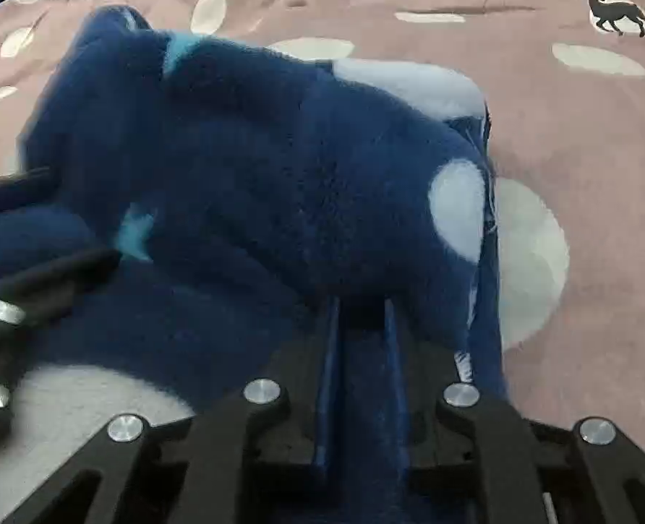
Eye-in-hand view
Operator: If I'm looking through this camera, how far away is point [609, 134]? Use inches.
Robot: approximately 6.6 in
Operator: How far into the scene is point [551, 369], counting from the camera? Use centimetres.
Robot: approximately 12.0 cm
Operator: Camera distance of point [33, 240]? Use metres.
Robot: approximately 0.127 m
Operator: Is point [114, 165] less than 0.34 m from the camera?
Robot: yes
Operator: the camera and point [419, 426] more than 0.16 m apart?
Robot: no
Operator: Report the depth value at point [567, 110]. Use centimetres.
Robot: approximately 18.3 cm
